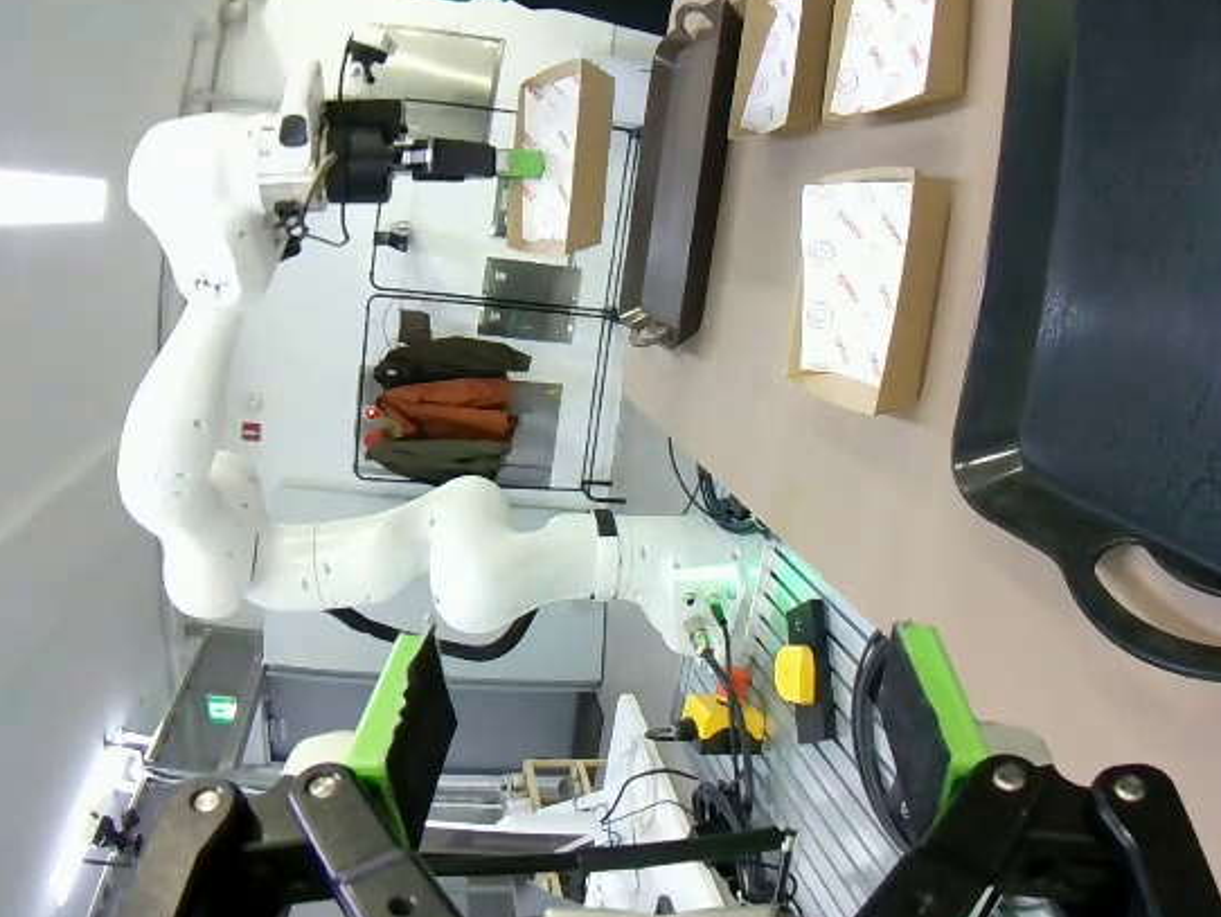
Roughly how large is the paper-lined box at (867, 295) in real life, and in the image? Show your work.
True size ≈ 15.3 cm
Opposite edges: (858, 410), (877, 170)
Size in pixels = √((877 - 858)² + (410 - 170)²) = 241 px
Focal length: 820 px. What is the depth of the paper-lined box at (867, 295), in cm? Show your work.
Distance = focal length · true size / size in pixels = 820 · 15.3 / 241 = 52.1 cm
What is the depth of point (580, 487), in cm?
468.1
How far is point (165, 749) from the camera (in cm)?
368.5
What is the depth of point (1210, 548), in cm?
25.2
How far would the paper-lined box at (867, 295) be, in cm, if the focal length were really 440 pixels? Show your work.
Distance = focal length · true size / size in pixels = 440 · 15.3 / 241 = 27.9 cm
